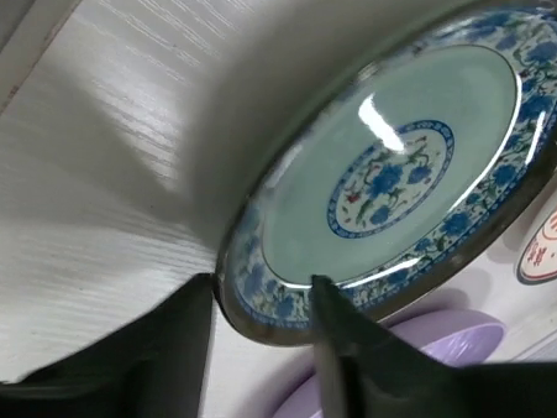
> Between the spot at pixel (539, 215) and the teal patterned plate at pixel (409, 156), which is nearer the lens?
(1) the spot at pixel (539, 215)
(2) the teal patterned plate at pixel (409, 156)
(2) the teal patterned plate at pixel (409, 156)
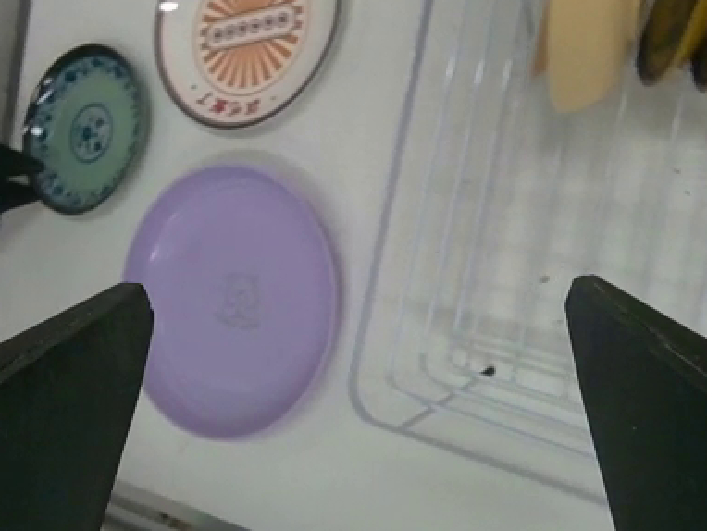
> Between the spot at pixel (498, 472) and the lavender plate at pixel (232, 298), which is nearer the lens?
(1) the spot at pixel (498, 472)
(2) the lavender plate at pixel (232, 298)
(1) the spot at pixel (498, 472)
